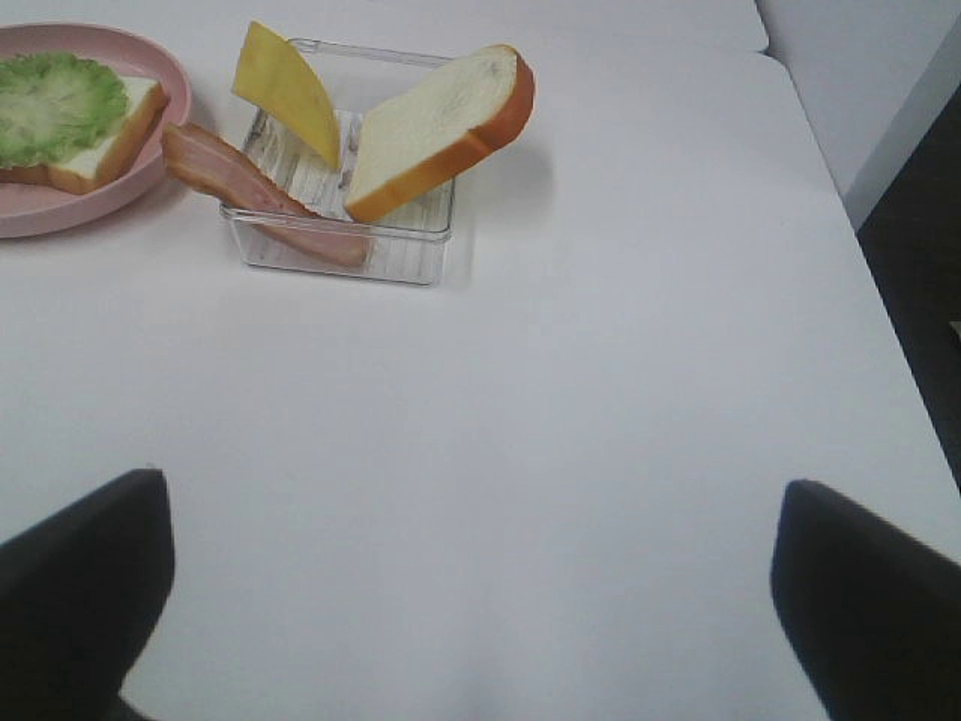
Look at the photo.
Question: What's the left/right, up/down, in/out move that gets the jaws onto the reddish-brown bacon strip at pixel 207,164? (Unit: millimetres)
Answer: 143 mm left, 11 mm up, 322 mm forward.

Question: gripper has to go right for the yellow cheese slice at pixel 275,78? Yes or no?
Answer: No.

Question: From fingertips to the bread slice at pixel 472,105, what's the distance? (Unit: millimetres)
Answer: About 364 mm.

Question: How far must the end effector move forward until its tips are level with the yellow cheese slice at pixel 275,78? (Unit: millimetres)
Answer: About 419 mm.

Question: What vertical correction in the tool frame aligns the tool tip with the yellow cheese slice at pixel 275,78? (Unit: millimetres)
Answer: 52 mm up.

